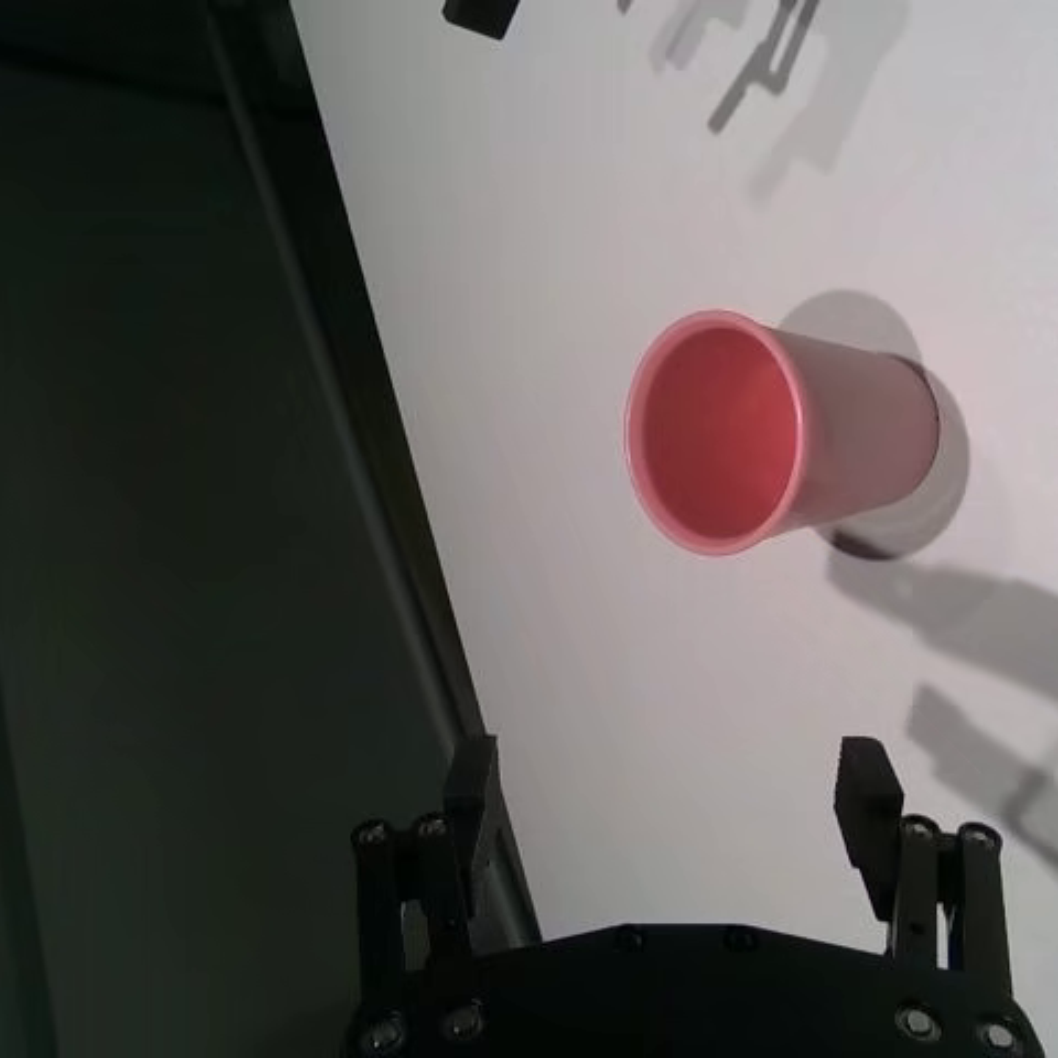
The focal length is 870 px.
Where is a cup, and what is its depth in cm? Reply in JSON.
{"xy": [765, 430], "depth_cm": 28.5}
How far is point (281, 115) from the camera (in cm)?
131.6
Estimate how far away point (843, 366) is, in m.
0.239
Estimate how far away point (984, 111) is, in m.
0.256
